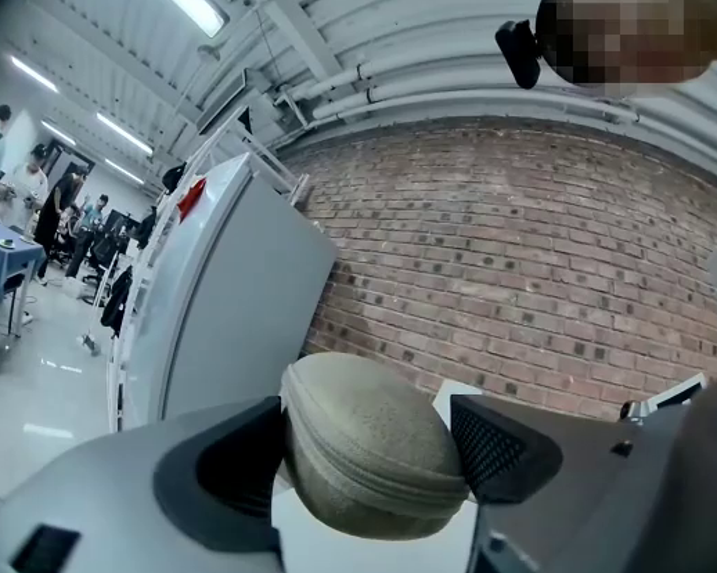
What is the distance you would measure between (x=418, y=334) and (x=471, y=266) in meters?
0.323

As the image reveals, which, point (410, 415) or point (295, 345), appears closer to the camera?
point (410, 415)

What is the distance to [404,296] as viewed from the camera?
80.5 centimetres

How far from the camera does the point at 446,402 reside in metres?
0.486

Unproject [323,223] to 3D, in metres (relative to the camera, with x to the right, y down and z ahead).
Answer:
(-0.205, -0.365, 1.188)

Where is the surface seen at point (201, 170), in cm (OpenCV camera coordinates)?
(-81.1, -59.6, 87.6)

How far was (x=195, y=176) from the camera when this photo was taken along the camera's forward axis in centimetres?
81.4

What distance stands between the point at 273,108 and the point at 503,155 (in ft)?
5.713

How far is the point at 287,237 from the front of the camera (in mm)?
710

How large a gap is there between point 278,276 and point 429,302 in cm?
55.3

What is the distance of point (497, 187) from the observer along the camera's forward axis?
764mm

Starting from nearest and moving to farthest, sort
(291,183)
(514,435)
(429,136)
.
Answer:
(514,435), (429,136), (291,183)

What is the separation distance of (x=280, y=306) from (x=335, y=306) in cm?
27.2

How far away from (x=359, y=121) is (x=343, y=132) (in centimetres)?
15.8

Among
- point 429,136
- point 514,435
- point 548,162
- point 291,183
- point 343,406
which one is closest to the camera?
point 514,435

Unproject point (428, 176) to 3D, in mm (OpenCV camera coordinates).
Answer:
(344, -557, 955)

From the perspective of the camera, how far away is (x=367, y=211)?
1.058 meters

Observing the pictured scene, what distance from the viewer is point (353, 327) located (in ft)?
2.840

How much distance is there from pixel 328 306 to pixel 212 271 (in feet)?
1.752

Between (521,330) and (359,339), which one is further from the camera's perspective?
(359,339)

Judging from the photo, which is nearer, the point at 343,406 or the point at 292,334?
the point at 343,406

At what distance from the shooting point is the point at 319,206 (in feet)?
4.140

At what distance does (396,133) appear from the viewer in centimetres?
119.8
